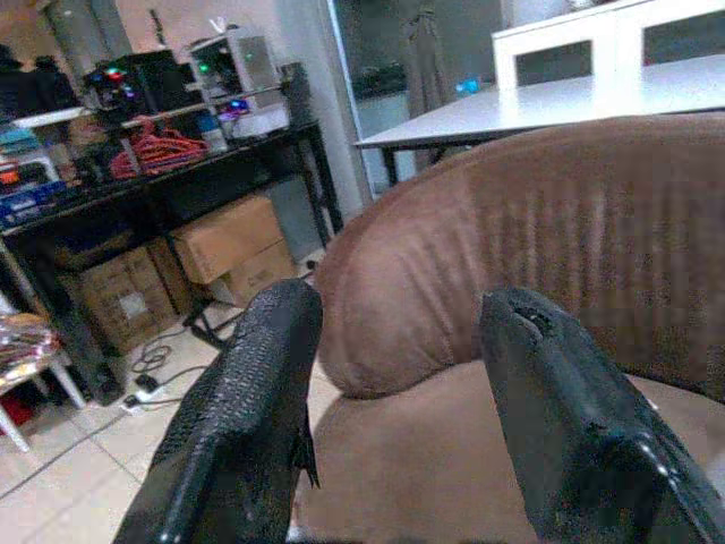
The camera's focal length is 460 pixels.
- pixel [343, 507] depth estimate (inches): 23.6
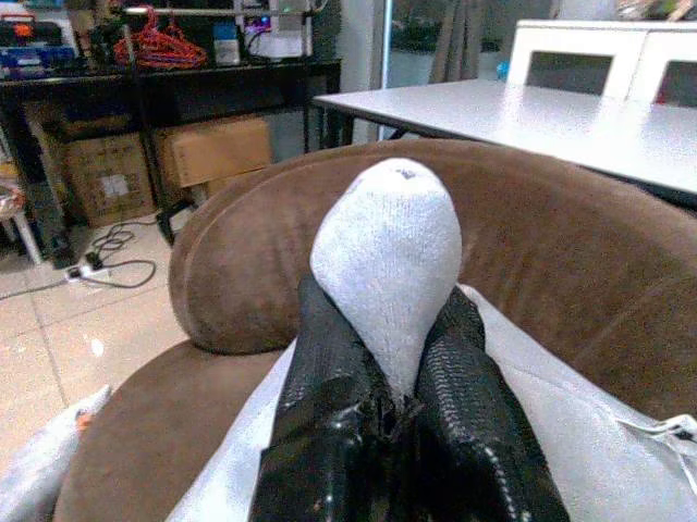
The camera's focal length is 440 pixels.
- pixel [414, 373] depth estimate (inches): 2.6
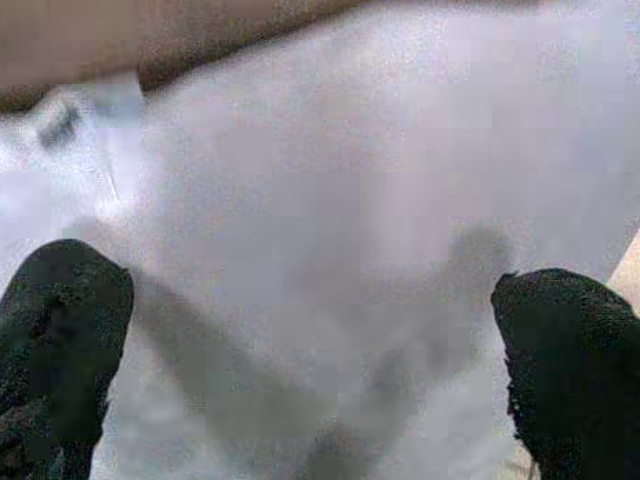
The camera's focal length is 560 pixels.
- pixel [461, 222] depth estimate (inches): 5.8
